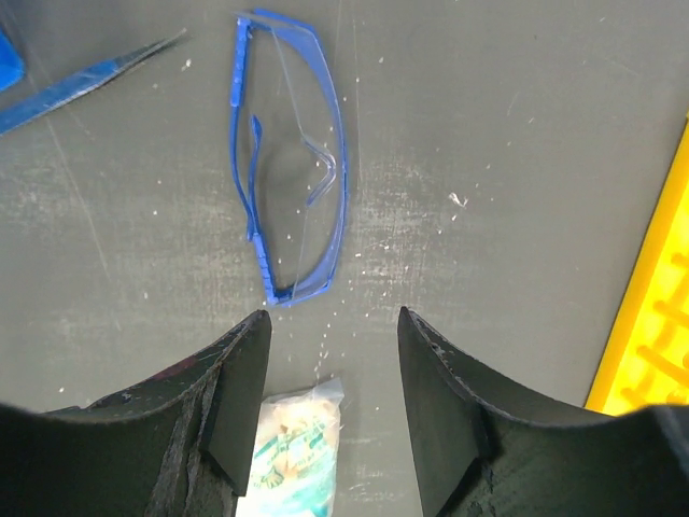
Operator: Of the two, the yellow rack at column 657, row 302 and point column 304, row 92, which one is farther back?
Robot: The yellow rack at column 657, row 302, it's more distant.
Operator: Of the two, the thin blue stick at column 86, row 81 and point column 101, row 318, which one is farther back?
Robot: Point column 101, row 318, it's more distant.
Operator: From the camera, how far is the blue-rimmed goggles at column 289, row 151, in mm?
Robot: Its depth is about 226 mm.
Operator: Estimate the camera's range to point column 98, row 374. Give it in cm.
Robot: About 24.6 cm from the camera.
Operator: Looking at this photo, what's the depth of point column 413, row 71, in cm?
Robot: About 22.4 cm from the camera.
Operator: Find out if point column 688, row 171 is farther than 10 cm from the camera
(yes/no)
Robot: Yes
